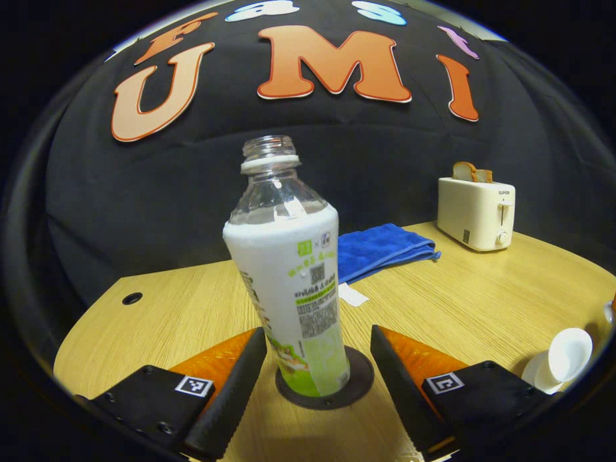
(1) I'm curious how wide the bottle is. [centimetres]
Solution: 5.3 cm.
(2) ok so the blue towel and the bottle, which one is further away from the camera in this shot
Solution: The blue towel.
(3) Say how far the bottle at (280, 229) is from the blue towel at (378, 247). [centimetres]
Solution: 37.7 cm.
